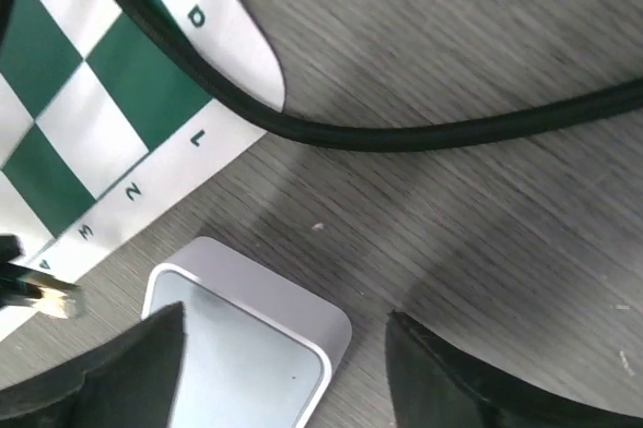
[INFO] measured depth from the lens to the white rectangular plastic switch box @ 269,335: 15 centimetres.
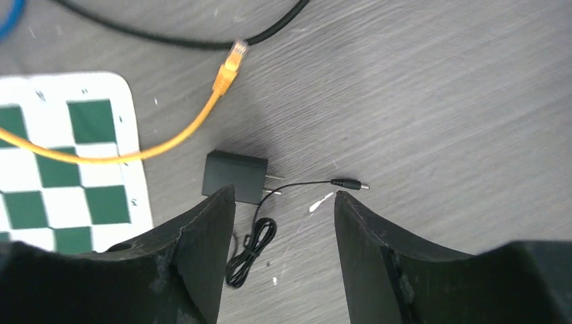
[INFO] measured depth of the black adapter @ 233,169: 23 centimetres.
